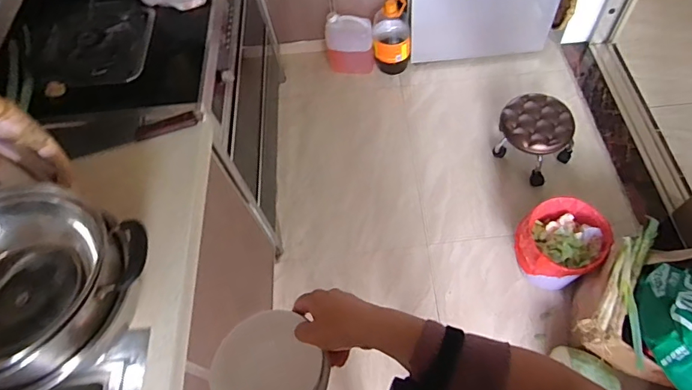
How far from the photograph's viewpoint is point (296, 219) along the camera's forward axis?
5.395ft

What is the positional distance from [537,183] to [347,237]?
0.73m

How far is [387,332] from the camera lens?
0.48 metres

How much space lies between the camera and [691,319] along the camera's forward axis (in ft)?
3.04

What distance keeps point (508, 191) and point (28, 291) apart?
140.4 cm

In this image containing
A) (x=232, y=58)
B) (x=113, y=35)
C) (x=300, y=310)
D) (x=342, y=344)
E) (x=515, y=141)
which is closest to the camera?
(x=342, y=344)

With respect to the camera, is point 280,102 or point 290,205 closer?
point 290,205

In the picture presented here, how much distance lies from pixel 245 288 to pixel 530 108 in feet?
3.77

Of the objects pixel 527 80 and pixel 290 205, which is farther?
pixel 527 80

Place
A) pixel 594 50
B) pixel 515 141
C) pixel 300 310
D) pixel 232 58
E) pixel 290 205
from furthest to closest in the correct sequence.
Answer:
pixel 594 50 > pixel 290 205 > pixel 515 141 > pixel 232 58 > pixel 300 310

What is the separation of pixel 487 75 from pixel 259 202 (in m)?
1.15

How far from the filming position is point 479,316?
1431 mm

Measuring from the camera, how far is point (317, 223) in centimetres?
163.0

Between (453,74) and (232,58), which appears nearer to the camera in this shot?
(232,58)

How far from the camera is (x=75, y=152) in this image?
1001 millimetres

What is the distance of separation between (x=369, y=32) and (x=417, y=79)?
30.0 centimetres

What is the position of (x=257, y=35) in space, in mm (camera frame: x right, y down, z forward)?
(-317, -586, 1653)

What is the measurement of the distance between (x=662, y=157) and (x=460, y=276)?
0.89 meters

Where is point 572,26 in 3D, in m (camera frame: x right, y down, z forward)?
(0.978, -0.726, 1.795)

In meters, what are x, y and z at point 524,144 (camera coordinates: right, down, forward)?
(0.637, -0.179, 1.503)

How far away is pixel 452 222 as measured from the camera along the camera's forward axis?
5.150ft

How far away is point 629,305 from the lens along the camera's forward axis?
1.06 m

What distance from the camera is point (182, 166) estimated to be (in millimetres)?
862
